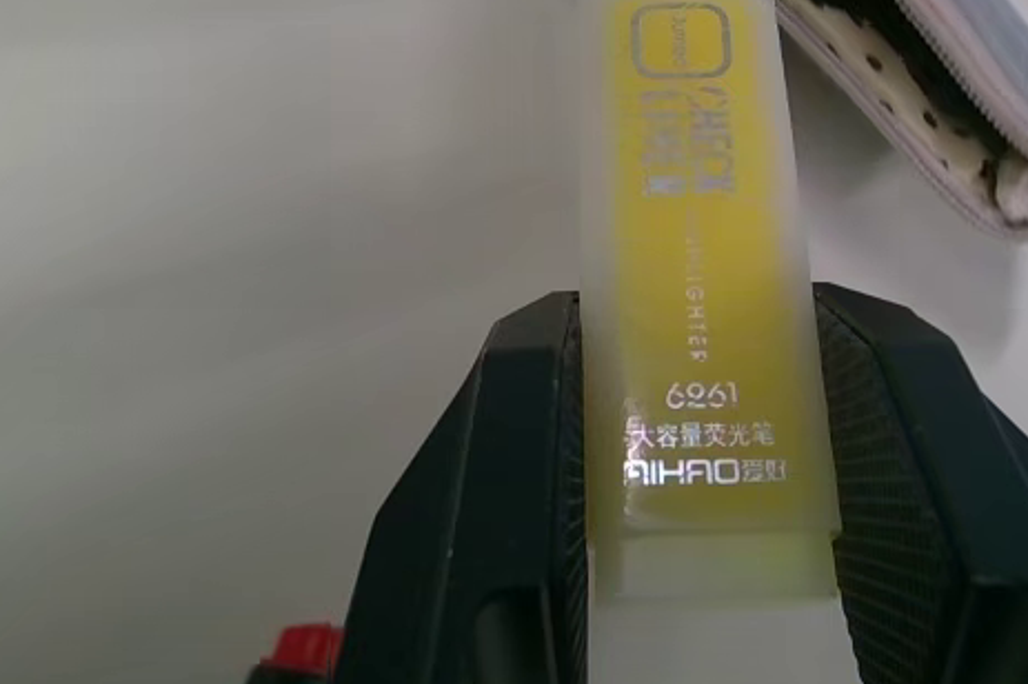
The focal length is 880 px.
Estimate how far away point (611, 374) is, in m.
0.083
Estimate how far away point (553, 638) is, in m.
0.061
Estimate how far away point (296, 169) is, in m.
0.139
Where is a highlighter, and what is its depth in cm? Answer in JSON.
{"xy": [711, 483], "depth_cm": 7.8}
